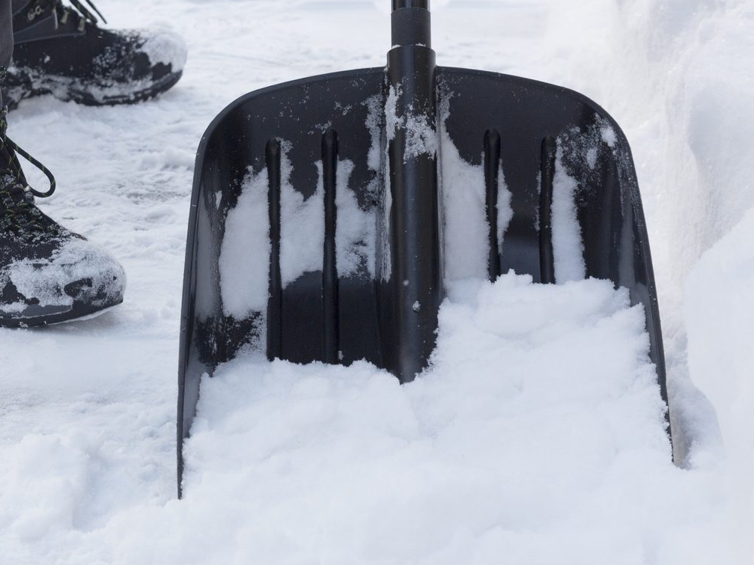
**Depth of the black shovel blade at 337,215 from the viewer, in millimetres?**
1655 millimetres

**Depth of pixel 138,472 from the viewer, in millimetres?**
1544 millimetres

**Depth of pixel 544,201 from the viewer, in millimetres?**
1628 millimetres

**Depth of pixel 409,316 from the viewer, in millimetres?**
1557 millimetres

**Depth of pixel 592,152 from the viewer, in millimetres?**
1616 millimetres

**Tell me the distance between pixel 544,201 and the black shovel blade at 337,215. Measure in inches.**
7.4 inches

